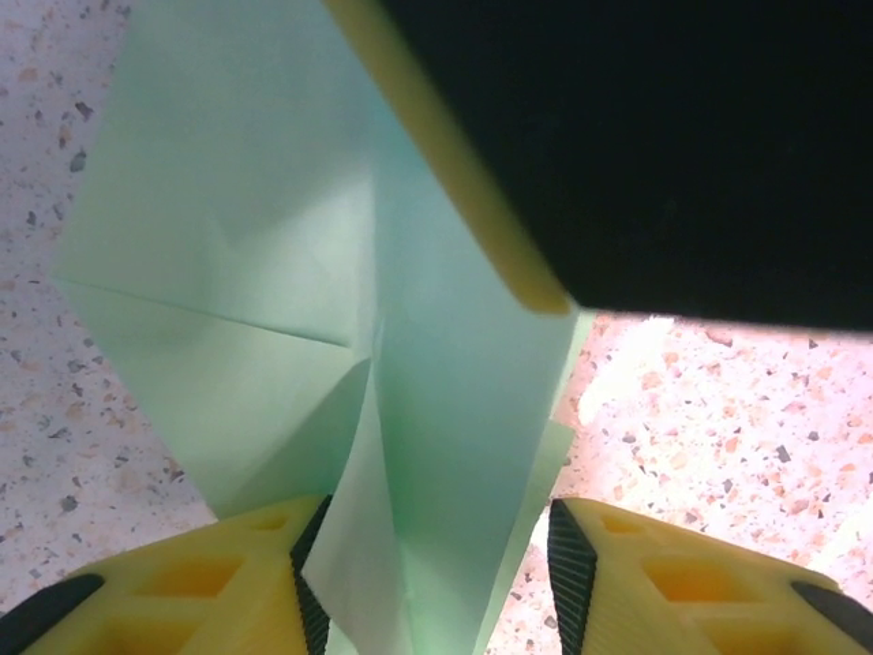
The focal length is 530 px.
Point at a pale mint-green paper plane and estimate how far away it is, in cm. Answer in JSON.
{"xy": [270, 266], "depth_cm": 10.1}
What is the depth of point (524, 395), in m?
0.105
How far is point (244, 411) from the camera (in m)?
0.105
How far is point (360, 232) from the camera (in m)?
0.102
